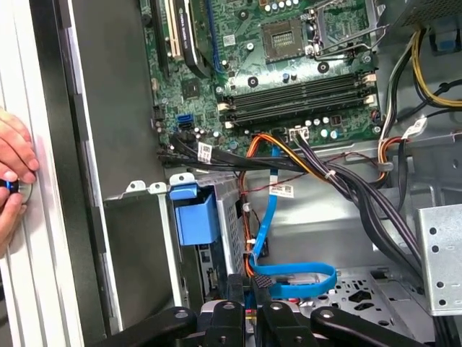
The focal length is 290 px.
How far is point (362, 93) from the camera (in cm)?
28.2
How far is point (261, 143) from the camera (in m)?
0.29
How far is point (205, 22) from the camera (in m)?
0.29
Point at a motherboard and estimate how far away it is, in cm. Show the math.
Location: (241, 69)
Edges: (151, 77), (375, 77)
Apparent span = 375 − 151 = 224 px
Actual span ≈ 24.5 cm
Depth = focal length × actual span / apparent span = 290 × 24.5 / 224 = 31.7 cm
